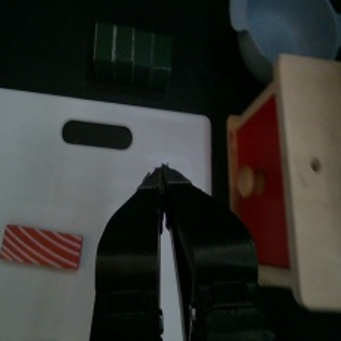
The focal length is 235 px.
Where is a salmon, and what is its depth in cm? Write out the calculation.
Position in the image: (43, 247)
Endpoints: (3, 241), (81, 254)
Span in pixels = √((81 - 3)² + (254 - 241)²) = 79 px
True span ≈ 7.2 cm
Distance from the camera = focal length · true span / span in pixels = 235 · 7.2 / 79 = 21.4 cm
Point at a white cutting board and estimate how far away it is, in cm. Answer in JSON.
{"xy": [49, 155], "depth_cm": 24.8}
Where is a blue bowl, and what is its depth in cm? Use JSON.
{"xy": [288, 12], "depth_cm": 28.5}
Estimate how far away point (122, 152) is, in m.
0.260
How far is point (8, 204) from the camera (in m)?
0.231
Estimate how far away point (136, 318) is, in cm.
6.7
